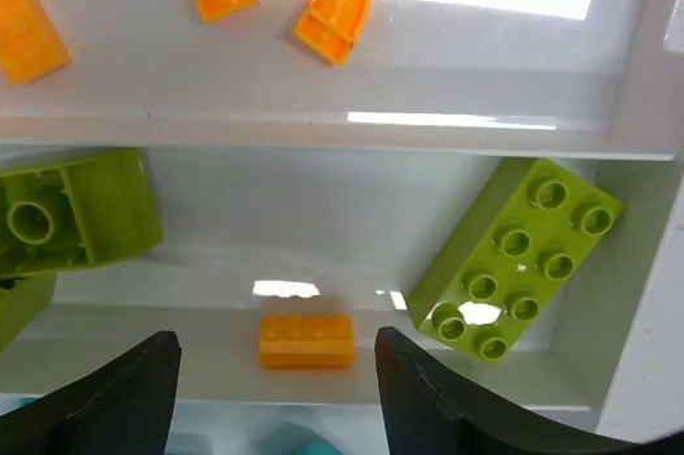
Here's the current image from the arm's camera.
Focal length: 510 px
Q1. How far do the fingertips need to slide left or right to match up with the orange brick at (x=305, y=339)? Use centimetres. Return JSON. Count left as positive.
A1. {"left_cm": -0.9}

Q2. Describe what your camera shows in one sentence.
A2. My dark gripper fingers are on either side of an orange toy brick in a white compartment that also holds green toy pieces, with more orange pieces in the compartment above.

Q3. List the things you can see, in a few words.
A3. Green and orange toy bricks, white compartments, teal objects, dark gripper fingers

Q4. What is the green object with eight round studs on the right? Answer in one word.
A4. Brick

